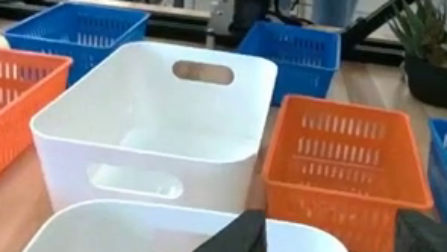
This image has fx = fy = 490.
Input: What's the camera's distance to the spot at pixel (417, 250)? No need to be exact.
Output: approximately 9 centimetres
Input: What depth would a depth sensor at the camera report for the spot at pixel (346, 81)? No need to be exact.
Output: approximately 66 centimetres
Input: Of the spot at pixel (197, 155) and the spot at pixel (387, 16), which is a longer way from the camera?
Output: the spot at pixel (387, 16)
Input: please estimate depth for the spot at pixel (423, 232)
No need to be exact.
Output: approximately 9 centimetres
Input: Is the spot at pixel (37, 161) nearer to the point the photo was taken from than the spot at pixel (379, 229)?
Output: no
